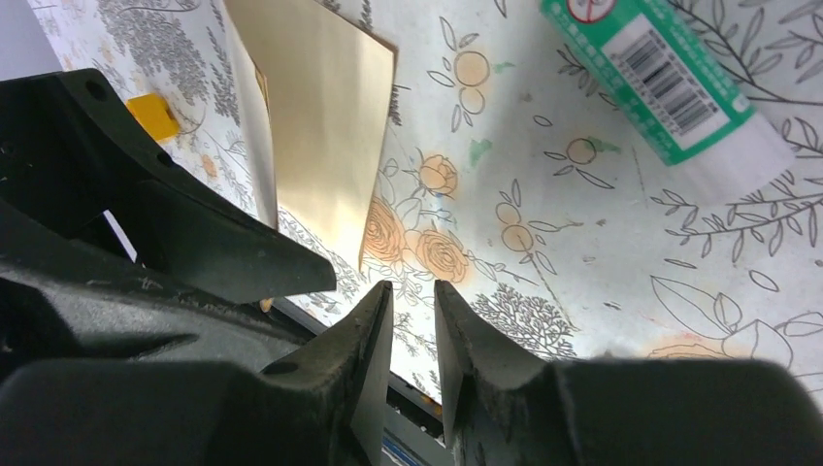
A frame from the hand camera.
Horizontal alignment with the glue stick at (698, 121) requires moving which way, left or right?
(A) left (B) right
B
